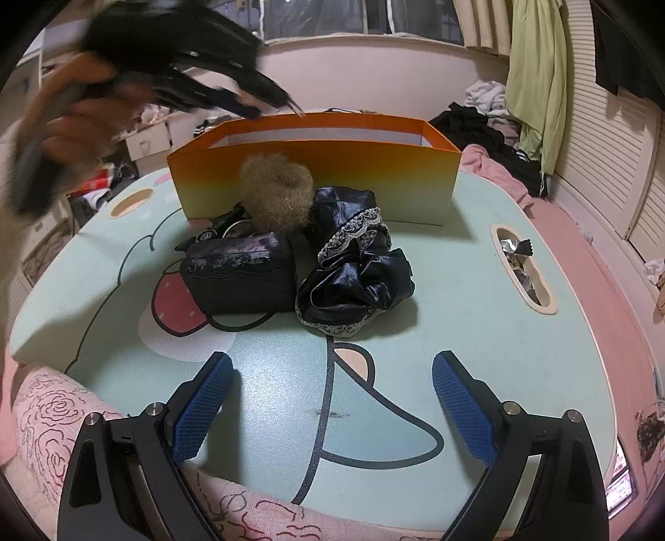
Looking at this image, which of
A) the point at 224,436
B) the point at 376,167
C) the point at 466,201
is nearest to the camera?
the point at 224,436

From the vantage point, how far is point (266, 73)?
1070 millimetres

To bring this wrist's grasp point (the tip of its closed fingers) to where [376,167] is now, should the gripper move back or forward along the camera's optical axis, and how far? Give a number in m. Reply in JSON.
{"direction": "forward", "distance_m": 0.032}

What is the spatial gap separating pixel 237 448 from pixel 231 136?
0.323 meters

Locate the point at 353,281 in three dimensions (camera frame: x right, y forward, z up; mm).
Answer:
(10, 119, 0)

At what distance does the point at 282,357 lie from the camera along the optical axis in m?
0.121

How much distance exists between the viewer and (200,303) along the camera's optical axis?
0.427 feet

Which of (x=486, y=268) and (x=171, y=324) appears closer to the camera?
(x=171, y=324)

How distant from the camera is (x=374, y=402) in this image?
104 mm

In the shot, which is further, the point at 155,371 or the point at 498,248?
the point at 498,248

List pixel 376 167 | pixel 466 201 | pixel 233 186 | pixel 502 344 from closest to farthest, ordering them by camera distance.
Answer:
pixel 502 344 < pixel 376 167 < pixel 233 186 < pixel 466 201

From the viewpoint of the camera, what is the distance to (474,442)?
6.2 centimetres

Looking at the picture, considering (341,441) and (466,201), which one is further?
(466,201)

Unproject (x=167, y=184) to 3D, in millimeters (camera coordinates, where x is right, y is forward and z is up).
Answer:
(-237, 294, 141)

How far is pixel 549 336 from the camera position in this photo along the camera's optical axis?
0.117 m

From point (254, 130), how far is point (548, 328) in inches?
13.76

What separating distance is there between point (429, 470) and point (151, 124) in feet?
5.479

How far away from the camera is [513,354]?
113mm

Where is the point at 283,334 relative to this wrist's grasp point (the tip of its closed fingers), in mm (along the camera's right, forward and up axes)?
(-26, 1, 9)

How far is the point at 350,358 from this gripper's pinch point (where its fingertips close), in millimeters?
12

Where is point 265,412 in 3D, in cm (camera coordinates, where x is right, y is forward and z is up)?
(-3.0, 10.1, -5.8)

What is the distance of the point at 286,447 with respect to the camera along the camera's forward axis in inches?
3.53

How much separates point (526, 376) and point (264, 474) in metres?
0.138

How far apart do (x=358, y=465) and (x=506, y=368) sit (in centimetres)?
9.1

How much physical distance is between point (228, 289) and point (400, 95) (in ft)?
4.726

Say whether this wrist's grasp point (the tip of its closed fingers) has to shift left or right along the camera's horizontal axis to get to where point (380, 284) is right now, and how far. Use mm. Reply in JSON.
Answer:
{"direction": "right", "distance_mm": 22}

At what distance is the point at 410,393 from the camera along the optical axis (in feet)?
0.347
